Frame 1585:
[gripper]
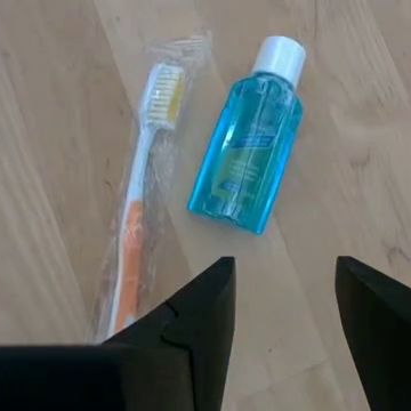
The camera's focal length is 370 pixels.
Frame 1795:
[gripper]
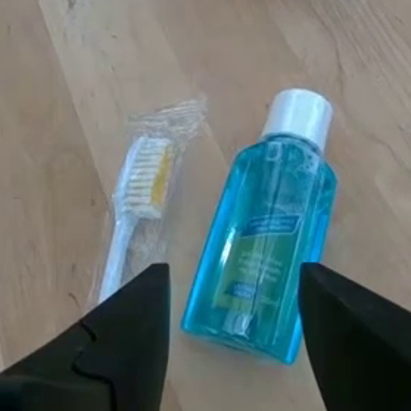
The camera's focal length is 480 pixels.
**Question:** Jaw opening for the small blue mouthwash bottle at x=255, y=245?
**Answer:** 3.5 cm.

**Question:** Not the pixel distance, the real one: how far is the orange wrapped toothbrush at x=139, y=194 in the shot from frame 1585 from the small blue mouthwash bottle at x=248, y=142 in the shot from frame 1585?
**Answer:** 5.4 cm.

